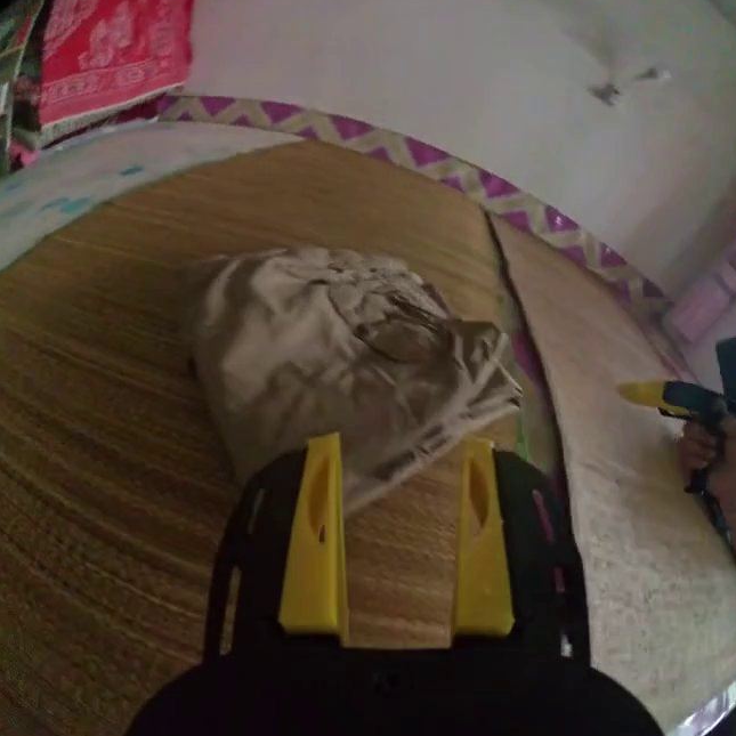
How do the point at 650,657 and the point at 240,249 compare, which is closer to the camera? point at 650,657
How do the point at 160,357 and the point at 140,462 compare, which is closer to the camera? point at 140,462
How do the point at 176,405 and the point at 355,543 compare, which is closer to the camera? point at 355,543
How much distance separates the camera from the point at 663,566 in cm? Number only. 30.3
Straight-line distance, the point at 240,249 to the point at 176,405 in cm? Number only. 30.7
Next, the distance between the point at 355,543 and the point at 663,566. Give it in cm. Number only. 51.9
